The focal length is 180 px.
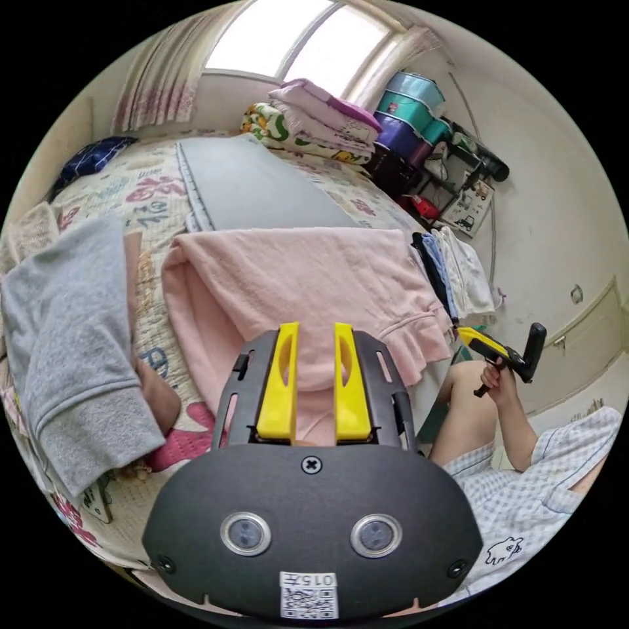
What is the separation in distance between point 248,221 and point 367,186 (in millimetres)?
1323

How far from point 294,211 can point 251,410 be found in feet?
1.94

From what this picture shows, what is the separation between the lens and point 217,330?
26.1 centimetres

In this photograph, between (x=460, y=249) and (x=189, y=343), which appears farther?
(x=460, y=249)

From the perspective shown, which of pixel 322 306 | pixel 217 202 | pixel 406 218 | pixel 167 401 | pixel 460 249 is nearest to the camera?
pixel 167 401

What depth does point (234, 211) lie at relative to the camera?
429mm

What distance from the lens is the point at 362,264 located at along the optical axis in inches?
17.30

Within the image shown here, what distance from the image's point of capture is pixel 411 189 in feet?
6.75

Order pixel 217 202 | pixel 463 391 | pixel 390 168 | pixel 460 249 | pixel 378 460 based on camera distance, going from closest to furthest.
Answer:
pixel 378 460 → pixel 217 202 → pixel 463 391 → pixel 460 249 → pixel 390 168

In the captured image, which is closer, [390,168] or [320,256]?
[320,256]

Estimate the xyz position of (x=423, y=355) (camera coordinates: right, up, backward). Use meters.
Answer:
(0.273, -0.086, -0.419)

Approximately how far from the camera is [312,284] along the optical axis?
1.097 ft

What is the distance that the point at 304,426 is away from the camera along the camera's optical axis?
249 millimetres

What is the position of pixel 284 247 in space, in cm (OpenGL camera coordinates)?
(-6.0, 14.1, -33.1)

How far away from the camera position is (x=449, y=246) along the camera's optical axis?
0.70m

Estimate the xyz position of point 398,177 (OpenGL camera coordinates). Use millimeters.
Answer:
(1038, 1816, -1778)

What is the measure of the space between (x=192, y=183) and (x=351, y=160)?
1.53 meters

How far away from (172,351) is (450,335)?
0.79 meters

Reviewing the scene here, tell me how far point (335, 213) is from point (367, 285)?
39.7 centimetres

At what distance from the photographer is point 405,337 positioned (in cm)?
39.4

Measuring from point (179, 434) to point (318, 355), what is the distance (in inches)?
9.58

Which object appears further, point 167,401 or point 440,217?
point 440,217

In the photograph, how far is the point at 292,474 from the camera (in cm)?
4.3
